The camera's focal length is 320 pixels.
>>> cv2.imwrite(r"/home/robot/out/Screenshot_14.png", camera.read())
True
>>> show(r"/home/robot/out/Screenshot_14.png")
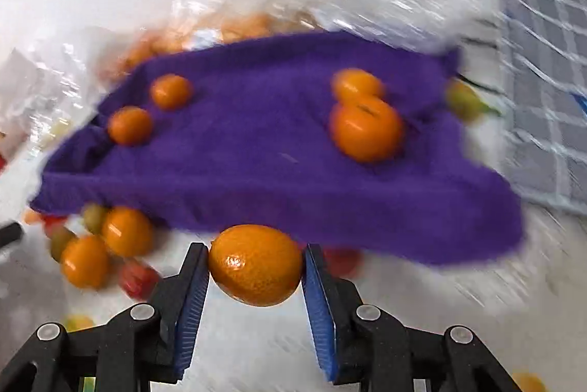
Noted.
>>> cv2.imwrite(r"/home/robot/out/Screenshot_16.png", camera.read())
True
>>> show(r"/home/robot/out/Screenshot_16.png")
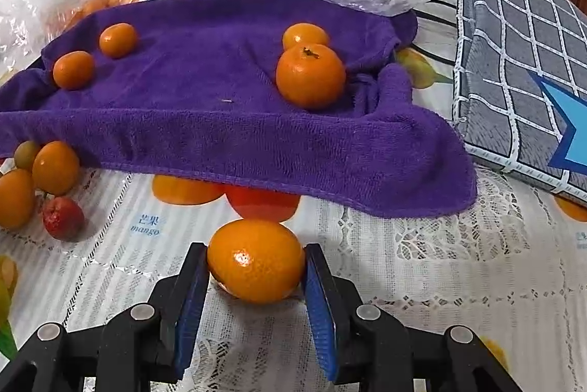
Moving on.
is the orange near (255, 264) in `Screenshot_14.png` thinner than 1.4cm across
No
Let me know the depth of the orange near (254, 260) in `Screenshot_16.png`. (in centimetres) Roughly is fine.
10cm
